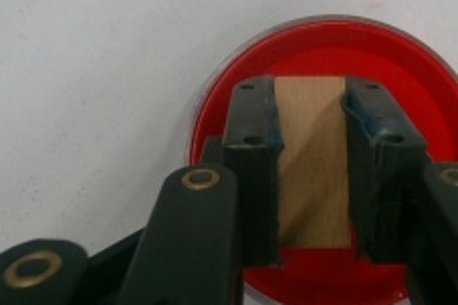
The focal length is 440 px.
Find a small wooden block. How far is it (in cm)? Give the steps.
Position in the image: (313, 158)
Edge pixels: (311, 78), (316, 248)
Size in pixels = √((316 - 311)² + (248 - 78)²) = 170 px
Actual size ≈ 3.9 cm
Distance = focal length × actual size / size in pixels = 440 × 3.9 / 170 = 10.1 cm
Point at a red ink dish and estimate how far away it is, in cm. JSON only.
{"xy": [418, 81], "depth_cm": 11.6}
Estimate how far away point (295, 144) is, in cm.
9.9
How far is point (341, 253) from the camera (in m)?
0.111
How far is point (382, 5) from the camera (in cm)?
13.3
